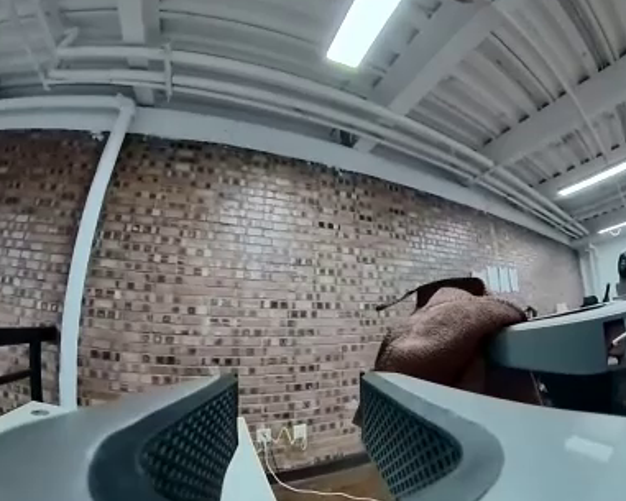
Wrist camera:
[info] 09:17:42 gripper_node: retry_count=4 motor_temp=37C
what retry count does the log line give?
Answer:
the log line gives a retry count of 4.
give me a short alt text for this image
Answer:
gripper jaws in front of a brick wall in an industrial-style room.
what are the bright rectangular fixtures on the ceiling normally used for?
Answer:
lighting up the room
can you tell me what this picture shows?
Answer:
it's a wide, warped view of an indoor room with a brick wall, white pipes and beams overhead, desk-like surfaces, and two gripper jaws in the foreground.
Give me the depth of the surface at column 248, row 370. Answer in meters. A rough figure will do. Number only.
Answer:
1.4
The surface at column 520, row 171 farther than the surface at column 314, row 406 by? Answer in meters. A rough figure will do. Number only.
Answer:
1.4
